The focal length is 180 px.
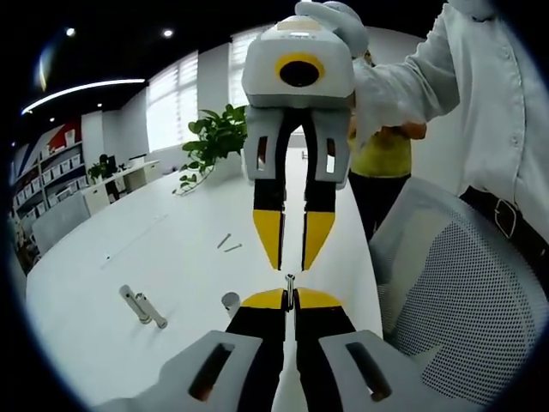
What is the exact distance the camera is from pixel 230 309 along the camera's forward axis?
0.510ft

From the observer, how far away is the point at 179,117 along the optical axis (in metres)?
2.596

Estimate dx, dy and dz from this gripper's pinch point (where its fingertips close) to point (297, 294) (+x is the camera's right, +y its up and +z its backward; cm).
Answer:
(0.3, 0.6, 1.3)

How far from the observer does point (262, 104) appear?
118 mm

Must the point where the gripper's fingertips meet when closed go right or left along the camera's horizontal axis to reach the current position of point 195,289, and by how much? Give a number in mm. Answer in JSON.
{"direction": "left", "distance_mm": 151}

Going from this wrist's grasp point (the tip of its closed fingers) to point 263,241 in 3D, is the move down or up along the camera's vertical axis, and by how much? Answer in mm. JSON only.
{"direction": "up", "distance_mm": 34}

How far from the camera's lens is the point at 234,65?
1994mm

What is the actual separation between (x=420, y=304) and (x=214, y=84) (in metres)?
3.156

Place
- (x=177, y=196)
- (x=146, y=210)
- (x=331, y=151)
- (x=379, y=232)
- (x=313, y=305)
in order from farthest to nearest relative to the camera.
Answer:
(x=177, y=196) > (x=146, y=210) > (x=379, y=232) > (x=331, y=151) > (x=313, y=305)

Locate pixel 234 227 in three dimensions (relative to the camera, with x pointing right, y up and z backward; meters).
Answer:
(-0.126, -0.043, -0.418)

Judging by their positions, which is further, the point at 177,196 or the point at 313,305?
the point at 177,196

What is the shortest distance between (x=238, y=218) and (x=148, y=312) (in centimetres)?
33.0

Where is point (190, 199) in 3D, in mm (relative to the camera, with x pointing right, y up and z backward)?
(-363, 35, -605)

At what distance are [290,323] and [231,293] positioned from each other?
3.43 inches

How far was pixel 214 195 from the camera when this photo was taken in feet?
2.059

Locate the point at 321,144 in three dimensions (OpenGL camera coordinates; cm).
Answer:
(2.5, 4.8, -12.6)

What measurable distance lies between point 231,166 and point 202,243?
519 millimetres

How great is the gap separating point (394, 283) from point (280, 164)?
25.2 centimetres

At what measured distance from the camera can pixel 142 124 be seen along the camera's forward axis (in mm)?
2822

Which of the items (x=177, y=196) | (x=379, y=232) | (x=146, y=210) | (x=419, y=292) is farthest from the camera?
(x=177, y=196)

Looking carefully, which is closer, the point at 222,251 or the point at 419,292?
the point at 419,292

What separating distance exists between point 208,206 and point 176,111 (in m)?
3.291

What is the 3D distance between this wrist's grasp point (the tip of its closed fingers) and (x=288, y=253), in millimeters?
210

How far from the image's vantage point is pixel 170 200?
2.018 ft

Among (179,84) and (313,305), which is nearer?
(313,305)

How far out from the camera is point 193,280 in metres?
0.258

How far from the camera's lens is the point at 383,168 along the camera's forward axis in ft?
2.123
